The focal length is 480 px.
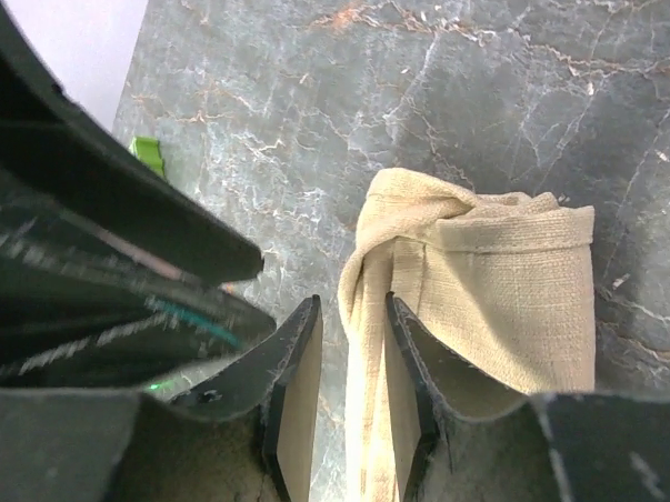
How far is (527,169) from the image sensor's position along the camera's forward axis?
0.511ft

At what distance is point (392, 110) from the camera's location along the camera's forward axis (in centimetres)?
20.2

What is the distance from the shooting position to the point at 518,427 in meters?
0.036

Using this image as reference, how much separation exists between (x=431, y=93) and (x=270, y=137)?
0.370 ft

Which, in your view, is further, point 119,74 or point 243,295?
point 119,74

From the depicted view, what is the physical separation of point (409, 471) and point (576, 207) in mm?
103

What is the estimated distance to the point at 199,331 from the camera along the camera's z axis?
13.5 cm

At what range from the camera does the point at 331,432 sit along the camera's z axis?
0.734 feet

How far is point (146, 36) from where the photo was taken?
1.403ft

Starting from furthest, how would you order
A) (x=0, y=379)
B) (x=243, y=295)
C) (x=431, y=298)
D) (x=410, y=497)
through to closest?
(x=243, y=295) > (x=431, y=298) > (x=0, y=379) > (x=410, y=497)

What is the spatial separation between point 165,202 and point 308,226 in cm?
10.1

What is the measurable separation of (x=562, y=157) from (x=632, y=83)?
0.089 ft

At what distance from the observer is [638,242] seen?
13.0 cm

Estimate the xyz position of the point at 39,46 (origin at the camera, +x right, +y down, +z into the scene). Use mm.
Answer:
(-289, -201, 481)

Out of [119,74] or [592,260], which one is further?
[119,74]

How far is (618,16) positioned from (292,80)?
0.163m

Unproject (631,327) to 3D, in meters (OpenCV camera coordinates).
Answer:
(0.083, 0.021, 0.130)

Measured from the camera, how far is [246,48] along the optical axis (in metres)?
0.296

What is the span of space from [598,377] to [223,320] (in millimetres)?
109

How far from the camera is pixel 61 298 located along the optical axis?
114 mm

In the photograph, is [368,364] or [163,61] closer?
[368,364]

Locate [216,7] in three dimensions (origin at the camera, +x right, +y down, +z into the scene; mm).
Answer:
(-80, -165, 328)

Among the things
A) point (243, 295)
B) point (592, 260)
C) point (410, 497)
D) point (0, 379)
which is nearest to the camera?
point (410, 497)
